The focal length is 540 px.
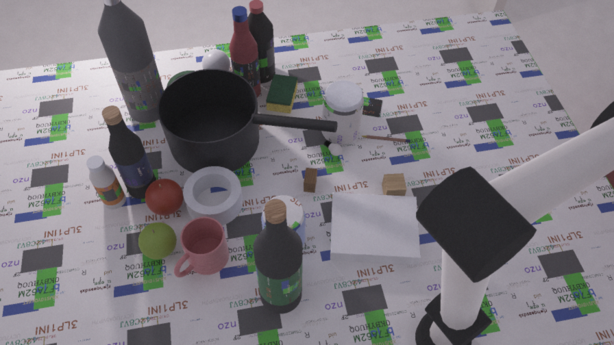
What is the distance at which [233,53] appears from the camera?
1138 millimetres

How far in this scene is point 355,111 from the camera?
1.10 meters

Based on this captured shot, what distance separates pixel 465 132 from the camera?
1.20 metres

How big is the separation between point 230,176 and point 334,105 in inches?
9.85

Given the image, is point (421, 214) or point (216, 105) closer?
point (421, 214)

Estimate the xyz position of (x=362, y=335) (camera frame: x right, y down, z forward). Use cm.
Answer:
(9.6, 28.3, 94.0)

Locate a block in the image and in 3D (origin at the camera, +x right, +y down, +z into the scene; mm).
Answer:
[394,185], at (173, 25, 1072)

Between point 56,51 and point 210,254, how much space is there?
5.377ft

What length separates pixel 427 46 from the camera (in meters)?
1.36

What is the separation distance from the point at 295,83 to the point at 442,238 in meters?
0.83

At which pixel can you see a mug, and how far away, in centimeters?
[203, 242], 103.4 centimeters

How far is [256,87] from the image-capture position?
122.8 centimetres

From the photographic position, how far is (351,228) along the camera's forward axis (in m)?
1.02

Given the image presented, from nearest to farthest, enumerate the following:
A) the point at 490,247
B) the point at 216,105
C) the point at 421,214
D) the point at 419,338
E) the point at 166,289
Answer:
1. the point at 490,247
2. the point at 421,214
3. the point at 419,338
4. the point at 166,289
5. the point at 216,105

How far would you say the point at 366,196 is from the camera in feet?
3.50

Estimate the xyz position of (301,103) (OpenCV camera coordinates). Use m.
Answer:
(-0.012, -0.159, 1.245)

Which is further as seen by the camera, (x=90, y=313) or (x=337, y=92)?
(x=337, y=92)

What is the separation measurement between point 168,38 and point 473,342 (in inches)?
70.21

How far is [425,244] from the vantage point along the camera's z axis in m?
1.04

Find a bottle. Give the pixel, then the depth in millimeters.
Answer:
[244, 50], 1127 millimeters
